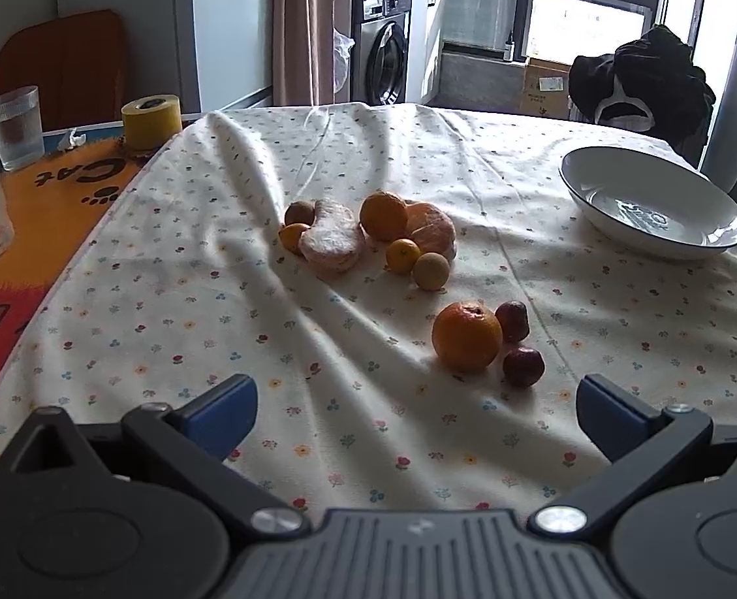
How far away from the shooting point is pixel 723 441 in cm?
7.3

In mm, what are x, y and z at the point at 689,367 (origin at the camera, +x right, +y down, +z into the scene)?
(219, 51, 281)

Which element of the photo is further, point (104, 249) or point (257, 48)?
point (257, 48)

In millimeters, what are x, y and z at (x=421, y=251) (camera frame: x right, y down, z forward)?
(40, -36, 366)

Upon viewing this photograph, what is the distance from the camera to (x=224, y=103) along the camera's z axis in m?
1.106

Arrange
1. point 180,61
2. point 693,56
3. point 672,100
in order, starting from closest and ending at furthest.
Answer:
1. point 180,61
2. point 672,100
3. point 693,56

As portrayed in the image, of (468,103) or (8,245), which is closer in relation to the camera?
(8,245)

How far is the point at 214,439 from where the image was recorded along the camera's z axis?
0.369 feet

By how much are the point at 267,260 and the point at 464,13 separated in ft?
9.504

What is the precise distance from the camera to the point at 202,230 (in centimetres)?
39.3

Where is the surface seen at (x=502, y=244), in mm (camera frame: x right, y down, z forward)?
(109, -44, 385)

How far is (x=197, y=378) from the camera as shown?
10.88 inches

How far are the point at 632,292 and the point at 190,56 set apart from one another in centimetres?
101.5

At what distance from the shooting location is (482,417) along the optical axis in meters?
0.253

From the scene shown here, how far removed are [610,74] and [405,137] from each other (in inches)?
38.55

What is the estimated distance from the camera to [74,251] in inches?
14.88

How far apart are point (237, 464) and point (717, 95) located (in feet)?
5.382

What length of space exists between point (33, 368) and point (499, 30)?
3040 mm

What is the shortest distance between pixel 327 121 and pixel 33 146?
16.75 inches

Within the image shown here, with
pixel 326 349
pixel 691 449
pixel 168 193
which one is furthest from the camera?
pixel 168 193

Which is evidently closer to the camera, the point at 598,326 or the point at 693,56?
the point at 598,326

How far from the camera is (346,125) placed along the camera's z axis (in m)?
0.598

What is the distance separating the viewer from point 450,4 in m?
2.591
